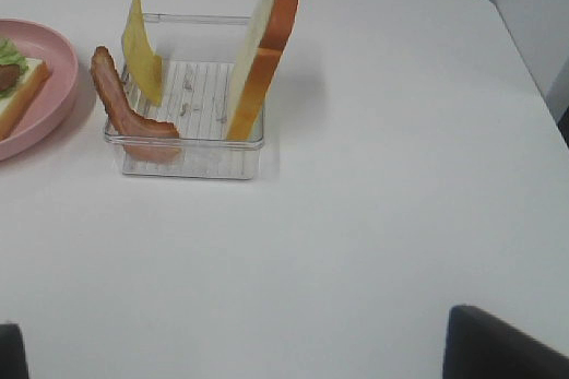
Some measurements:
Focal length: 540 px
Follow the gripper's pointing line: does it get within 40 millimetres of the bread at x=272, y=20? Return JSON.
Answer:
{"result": false}
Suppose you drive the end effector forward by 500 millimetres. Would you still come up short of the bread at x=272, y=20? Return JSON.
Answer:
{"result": false}
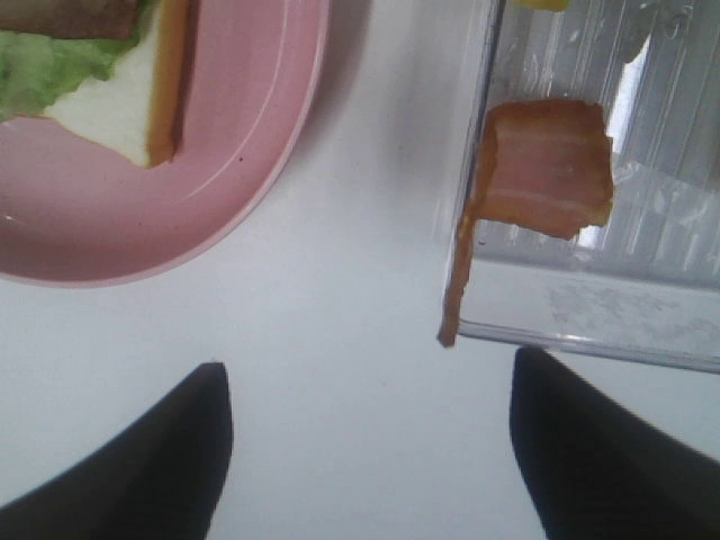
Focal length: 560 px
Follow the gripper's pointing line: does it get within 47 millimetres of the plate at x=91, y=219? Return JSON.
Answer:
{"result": false}
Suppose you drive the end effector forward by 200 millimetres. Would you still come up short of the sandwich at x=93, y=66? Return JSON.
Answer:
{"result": false}
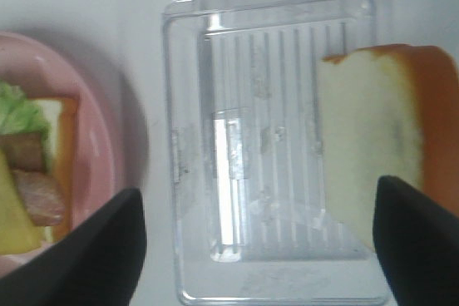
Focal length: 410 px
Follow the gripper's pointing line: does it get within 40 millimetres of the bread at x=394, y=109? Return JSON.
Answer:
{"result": false}
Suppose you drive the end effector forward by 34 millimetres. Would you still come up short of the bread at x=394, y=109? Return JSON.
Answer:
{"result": true}
